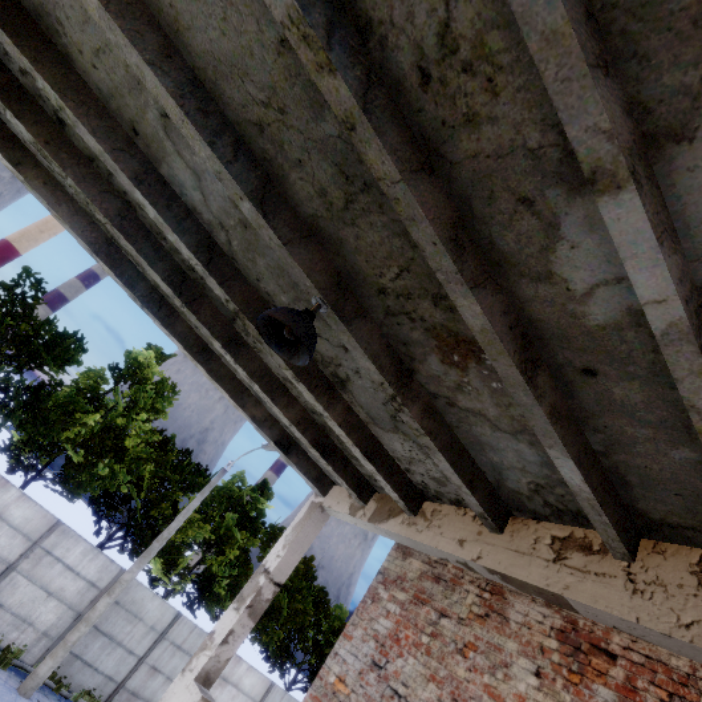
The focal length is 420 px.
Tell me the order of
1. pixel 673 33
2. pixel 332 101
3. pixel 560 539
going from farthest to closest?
pixel 560 539 > pixel 332 101 > pixel 673 33

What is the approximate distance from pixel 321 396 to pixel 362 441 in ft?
2.63

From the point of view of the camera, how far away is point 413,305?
3.40 meters

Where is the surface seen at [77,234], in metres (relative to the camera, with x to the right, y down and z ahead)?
(-3.40, -1.46, 5.39)

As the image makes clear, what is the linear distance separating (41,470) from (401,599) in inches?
766

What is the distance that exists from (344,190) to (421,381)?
6.22 feet

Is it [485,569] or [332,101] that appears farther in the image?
[485,569]

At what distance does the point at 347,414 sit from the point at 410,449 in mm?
854

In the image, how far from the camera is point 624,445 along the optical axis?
3.16m

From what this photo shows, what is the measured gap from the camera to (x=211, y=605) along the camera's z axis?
71.3ft

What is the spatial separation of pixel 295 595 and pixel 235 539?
4.90m

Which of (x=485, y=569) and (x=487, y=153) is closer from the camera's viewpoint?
(x=487, y=153)

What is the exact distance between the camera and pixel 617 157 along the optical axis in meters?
1.73

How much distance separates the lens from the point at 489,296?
272 centimetres

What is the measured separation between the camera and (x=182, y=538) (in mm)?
21756

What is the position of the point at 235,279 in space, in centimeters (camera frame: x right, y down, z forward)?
(-118, -74, 440)

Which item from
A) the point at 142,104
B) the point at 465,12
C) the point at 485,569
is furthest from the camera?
the point at 485,569

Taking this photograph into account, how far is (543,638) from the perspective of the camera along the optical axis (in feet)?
14.1

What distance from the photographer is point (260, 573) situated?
661 centimetres

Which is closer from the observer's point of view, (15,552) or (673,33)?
(673,33)

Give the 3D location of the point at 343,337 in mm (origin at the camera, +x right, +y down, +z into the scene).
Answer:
(-61, -118, 3720)

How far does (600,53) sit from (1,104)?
525 centimetres

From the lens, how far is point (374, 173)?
2.42 meters
